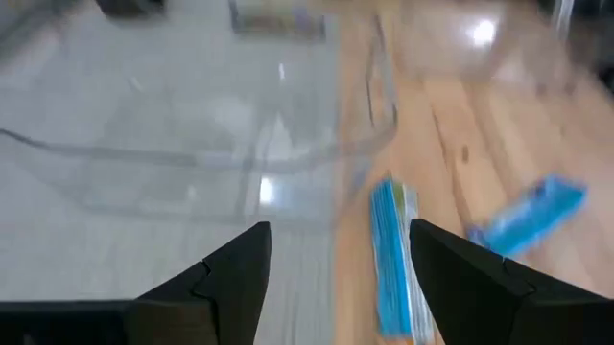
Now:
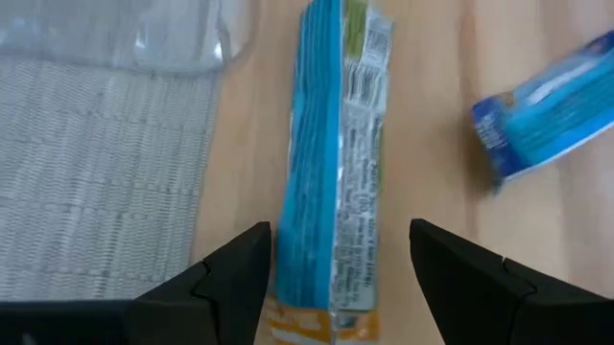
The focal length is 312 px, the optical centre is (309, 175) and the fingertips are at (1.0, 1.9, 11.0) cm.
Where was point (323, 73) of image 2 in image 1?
[388, 220]
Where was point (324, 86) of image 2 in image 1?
[389, 227]
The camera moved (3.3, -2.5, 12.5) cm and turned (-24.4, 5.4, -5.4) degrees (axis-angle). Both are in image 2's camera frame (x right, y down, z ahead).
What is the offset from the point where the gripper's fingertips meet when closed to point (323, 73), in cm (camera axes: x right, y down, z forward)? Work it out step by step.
Match in image 1: (388, 220)
Lens distortion: small
With the camera's turn undone = (388, 220) rotated by (24.4, -5.4, 5.4) degrees = (360, 91)
Parallax in x = 360 − 323 = 37 px
Pixels from centre = 360 − 309 = 51 px
Depth = (focal length × move right − pixels from centre × move ahead) / parallax = (312 × 3.3 − 51 × 12.5) / 37 = (1029.6 − 637.5) / 37 = 392.1 / 37 = 10.6 cm
Right of the camera = (x − centre x) × depth / focal length = (323 − 309) × 10.6 / 312 = 0.5 cm
Down from the camera = (y − centre y) × depth / focal length = (73 − 175) × 10.6 / 312 = -3.5 cm
Offset = (right, down, depth) − fingertips = (0.5, -3.5, 10.6) − (1.0, 1.9, 11.0) = (-0.5, -5.4, -0.4) cm
Between the fingers? no
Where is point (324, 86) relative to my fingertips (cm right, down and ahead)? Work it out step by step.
Match in image 1: (389, 227)
Lens distortion: small
With the camera's turn undone = (389, 227) rotated by (24.4, -5.4, 5.4) degrees = (360, 98)
Parallax in x = 360 − 324 = 36 px
Pixels from centre = 360 − 309 = 51 px
Depth = (focal length × move right − pixels from centre × move ahead) / parallax = (312 × 3.3 − 51 × 12.5) / 36 = (1029.6 − 637.5) / 36 = 392.1 / 36 = 10.9 cm
Right of the camera = (x − centre x) × depth / focal length = (324 − 309) × 10.9 / 312 = 0.5 cm
Down from the camera = (y − centre y) × depth / focal length = (86 − 175) × 10.9 / 312 = -3.1 cm
Offset = (right, down, depth) − fingertips = (0.5, -3.1, 10.9) − (1.0, 1.9, 11.0) = (-0.5, -5.0, -0.1) cm
Between the fingers? no
